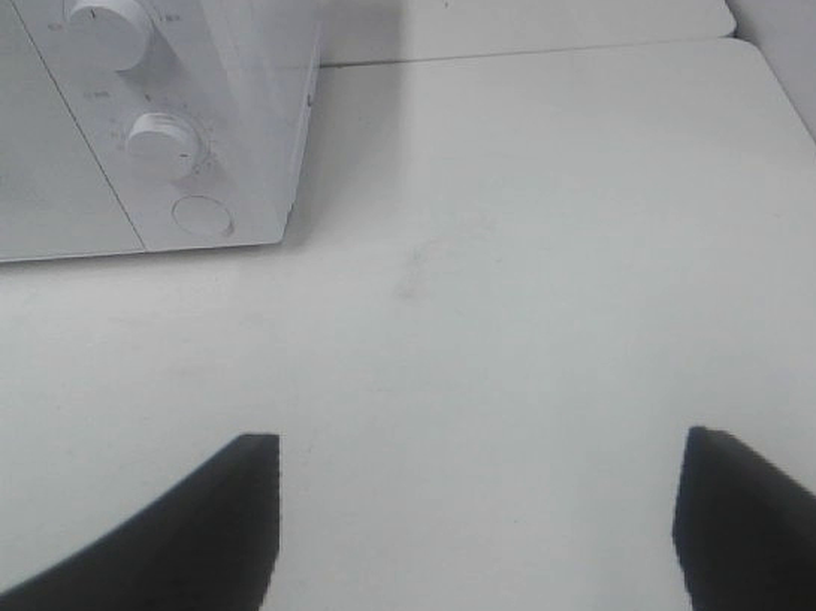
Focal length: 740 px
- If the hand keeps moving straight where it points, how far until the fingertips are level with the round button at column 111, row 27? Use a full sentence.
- In the gripper's forward direction, the gap from the tips to the round button at column 111, row 27 measures 0.297 m.
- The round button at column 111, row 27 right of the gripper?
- no
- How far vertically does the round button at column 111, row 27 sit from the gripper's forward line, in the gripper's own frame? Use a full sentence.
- Measured in the wrist cam image, the round button at column 111, row 27's vertical distance from the end effector's aim line is 0.061 m up.
